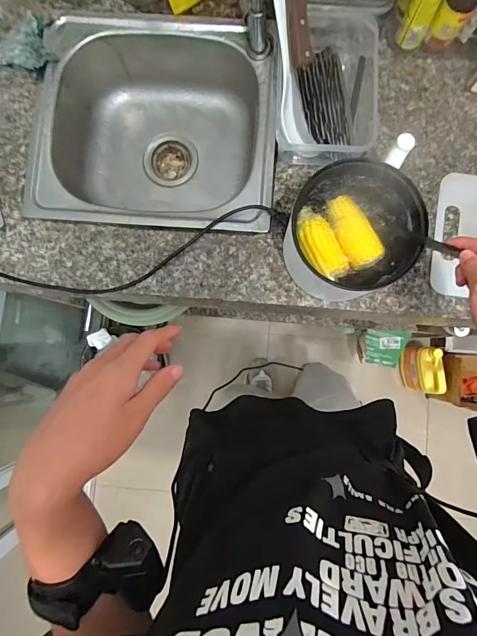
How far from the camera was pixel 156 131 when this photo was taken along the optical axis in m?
0.765

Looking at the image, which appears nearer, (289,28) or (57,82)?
(289,28)

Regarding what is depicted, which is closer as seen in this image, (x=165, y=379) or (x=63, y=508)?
(x=63, y=508)

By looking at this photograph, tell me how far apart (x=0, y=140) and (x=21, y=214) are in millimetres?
136

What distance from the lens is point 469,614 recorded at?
0.592 feet

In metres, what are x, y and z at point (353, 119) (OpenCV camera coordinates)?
(0.182, -0.314, 0.584)

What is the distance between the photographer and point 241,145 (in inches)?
28.64

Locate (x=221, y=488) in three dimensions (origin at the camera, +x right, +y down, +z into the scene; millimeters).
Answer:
(-16, 158, 342)

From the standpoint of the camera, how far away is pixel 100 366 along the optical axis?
284 millimetres

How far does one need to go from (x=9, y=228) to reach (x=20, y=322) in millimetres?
455

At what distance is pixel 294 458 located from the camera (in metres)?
0.369

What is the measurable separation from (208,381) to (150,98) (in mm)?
1161

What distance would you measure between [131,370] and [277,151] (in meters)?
0.465

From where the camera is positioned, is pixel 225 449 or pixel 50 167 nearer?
pixel 225 449

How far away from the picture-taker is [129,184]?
75.2 cm

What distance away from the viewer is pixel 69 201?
61.3 centimetres

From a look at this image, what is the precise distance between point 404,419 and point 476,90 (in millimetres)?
1039

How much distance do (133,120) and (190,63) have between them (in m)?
0.156

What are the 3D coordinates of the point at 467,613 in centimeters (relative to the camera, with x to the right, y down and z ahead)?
(11.3, 14.5, 18.1)

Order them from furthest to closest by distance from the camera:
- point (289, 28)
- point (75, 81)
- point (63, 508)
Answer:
point (75, 81)
point (289, 28)
point (63, 508)

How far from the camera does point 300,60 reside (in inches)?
20.57

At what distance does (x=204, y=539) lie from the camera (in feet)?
0.963

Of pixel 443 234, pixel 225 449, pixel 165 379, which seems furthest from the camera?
pixel 443 234
